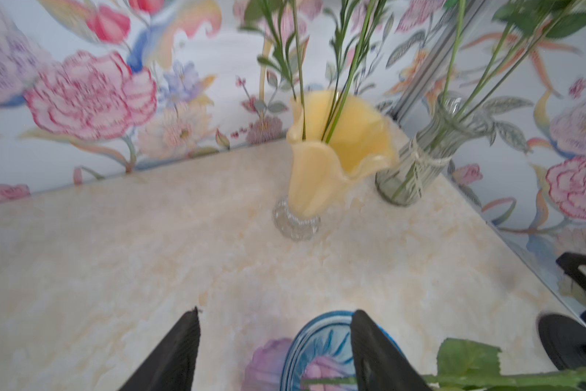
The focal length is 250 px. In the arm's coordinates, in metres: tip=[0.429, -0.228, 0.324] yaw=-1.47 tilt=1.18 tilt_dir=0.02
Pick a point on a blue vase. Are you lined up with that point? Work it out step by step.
Blue vase: at (321, 346)
Spot straight below the gripper: (232, 385)
Error right in the picture ~ 0.052 m
Error up in the picture ~ 0.011 m
Picture right, in the arm's axes = (cos(yaw), sin(yaw)) = (cos(-1.47), sin(-1.47)) = (0.101, -0.995)
Picture up, in the arm's axes = (-sin(yaw), cos(yaw)) = (0.995, 0.101)
Move = error right * picture right + error up * picture up = 0.052 * (0.101, -0.995) + 0.011 * (0.995, 0.101) = (0.016, -0.051) m
Target = tip + move = (0.429, -0.228) + (0.016, -0.051) = (0.445, -0.279) m
Distance to move = sqrt(0.016**2 + (-0.051)**2) = 0.053 m
Lined up (within 0.02 m)? 0.053 >= 0.02, so no
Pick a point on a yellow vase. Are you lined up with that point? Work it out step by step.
Yellow vase: at (329, 166)
Spot straight below the gripper: (232, 385)
Error right in the picture ~ 0.073 m
Error up in the picture ~ 0.167 m
Picture right, in the arm's axes = (cos(yaw), sin(yaw)) = (cos(-1.47), sin(-1.47)) = (0.101, -0.995)
Picture up, in the arm's axes = (-sin(yaw), cos(yaw)) = (0.995, 0.101)
Move = error right * picture right + error up * picture up = 0.073 * (0.101, -0.995) + 0.167 * (0.995, 0.101) = (0.174, -0.056) m
Target = tip + move = (0.429, -0.228) + (0.174, -0.056) = (0.603, -0.284) m
Distance to move = sqrt(0.174**2 + (-0.056)**2) = 0.183 m
Lined up (within 0.02 m)? 0.183 >= 0.02, so no
